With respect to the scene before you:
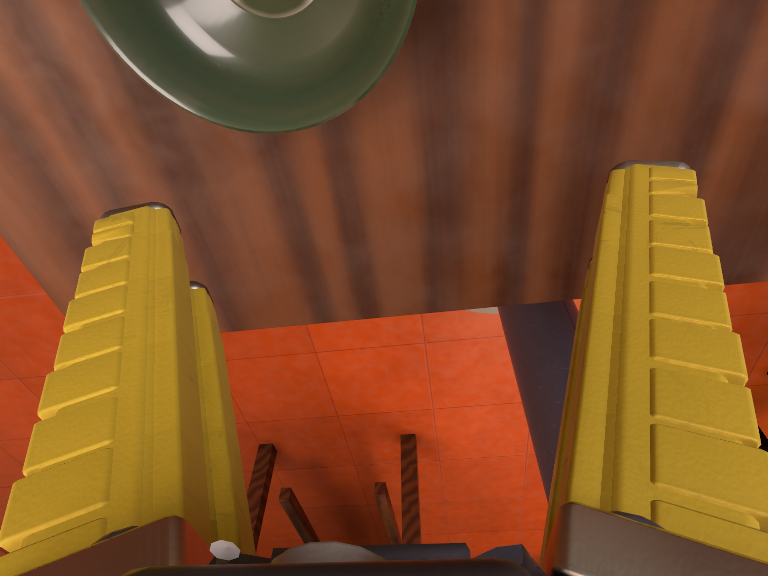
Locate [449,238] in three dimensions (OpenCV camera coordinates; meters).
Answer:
(0.047, -0.036, 0.336)

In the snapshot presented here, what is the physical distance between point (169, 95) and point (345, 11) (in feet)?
0.313

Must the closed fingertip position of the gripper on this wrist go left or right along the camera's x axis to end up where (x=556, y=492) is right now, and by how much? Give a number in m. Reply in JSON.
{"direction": "right", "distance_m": 0.032}

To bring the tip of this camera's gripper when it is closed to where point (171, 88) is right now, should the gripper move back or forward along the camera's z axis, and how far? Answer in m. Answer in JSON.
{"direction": "forward", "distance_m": 0.075}

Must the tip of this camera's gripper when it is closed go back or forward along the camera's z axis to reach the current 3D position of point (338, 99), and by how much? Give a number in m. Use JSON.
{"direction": "forward", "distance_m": 0.079}

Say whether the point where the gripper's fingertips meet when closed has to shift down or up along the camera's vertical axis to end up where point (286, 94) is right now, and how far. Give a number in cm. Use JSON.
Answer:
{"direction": "up", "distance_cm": 8.7}

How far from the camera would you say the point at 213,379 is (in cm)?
12.1

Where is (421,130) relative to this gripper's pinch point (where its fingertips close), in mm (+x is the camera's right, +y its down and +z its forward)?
(21, -82, 139)

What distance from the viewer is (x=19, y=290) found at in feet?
4.536

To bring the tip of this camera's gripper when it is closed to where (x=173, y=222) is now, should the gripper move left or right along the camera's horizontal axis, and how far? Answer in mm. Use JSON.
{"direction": "left", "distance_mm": 62}

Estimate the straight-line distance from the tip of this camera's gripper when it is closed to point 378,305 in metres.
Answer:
0.234

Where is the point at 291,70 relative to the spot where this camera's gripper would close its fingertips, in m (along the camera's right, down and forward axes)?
(-0.050, -0.101, 0.101)

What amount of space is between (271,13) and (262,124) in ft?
0.202

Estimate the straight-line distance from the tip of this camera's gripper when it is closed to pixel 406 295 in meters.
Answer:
0.227

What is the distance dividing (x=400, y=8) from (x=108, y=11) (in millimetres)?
128

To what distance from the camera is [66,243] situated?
0.343 metres

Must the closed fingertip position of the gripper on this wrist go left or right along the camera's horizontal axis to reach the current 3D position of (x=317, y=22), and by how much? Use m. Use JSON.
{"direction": "left", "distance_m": 0.036}

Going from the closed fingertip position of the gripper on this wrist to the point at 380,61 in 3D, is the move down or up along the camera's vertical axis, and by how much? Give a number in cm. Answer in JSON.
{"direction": "up", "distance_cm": 8.9}

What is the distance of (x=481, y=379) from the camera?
1617 mm

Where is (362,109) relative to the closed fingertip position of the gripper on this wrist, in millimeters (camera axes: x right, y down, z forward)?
(-14, -92, 132)
